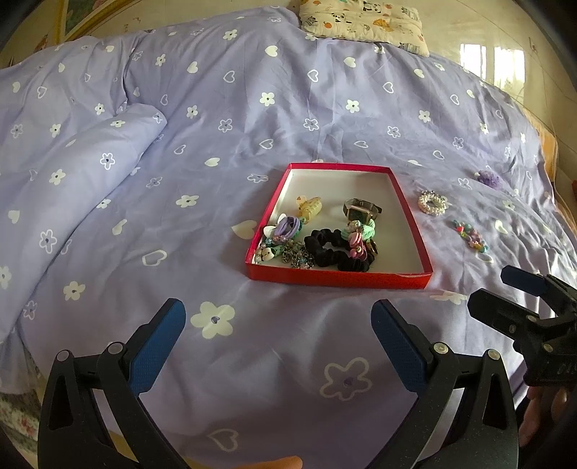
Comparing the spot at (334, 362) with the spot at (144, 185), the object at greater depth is the spot at (144, 185).
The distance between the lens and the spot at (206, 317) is 202mm.
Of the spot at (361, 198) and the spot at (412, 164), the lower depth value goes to the spot at (361, 198).
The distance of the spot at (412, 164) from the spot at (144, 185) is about 631mm.
